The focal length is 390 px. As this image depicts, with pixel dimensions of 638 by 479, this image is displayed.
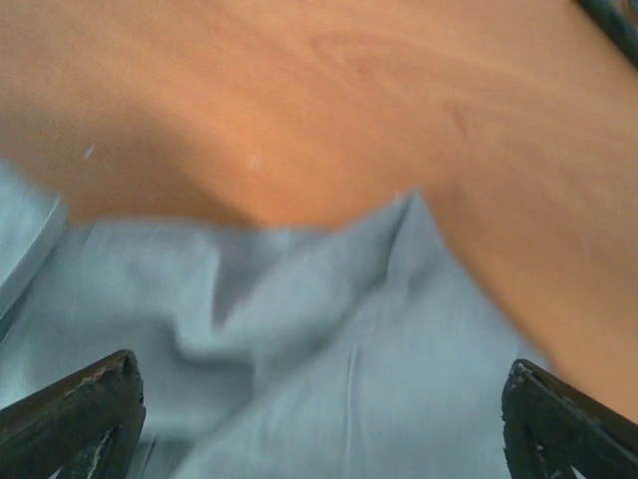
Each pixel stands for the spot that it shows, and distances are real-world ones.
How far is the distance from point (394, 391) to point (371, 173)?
11.8 centimetres

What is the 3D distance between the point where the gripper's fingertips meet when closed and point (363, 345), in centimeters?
10.4

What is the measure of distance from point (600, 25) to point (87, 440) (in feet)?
0.982

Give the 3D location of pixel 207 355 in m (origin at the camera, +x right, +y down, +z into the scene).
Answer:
(-0.056, 0.060, 0.197)

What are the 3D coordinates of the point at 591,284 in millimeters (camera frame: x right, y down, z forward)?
(142, 25, 200)

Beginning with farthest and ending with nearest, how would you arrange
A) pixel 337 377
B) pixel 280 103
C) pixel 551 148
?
pixel 280 103
pixel 551 148
pixel 337 377

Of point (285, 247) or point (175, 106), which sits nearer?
point (285, 247)

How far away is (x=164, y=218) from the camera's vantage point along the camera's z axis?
0.236 meters

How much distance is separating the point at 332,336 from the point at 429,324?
49mm

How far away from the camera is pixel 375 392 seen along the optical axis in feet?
0.626

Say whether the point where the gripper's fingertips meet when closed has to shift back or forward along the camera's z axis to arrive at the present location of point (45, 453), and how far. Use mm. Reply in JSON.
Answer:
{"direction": "back", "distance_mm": 31}

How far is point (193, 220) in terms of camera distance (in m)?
0.234

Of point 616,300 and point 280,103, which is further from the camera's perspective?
point 280,103

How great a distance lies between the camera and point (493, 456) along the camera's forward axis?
0.186m

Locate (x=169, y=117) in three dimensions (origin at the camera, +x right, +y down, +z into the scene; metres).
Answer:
(-0.095, -0.077, 0.248)

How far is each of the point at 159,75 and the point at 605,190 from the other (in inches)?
10.83

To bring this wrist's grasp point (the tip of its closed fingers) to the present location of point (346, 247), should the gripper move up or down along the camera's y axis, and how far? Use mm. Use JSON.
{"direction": "up", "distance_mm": 27}

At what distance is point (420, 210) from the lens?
205 mm

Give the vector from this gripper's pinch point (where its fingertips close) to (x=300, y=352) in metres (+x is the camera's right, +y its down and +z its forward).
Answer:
(-0.011, 0.026, 0.103)

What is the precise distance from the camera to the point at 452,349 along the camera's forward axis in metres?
0.193

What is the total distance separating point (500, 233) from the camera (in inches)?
8.30

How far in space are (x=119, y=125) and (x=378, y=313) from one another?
0.665 feet

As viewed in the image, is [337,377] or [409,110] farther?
[409,110]

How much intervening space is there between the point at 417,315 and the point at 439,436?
0.192 ft

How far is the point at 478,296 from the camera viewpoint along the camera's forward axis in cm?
19.7

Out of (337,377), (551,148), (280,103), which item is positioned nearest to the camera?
(337,377)

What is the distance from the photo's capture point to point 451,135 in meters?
0.223
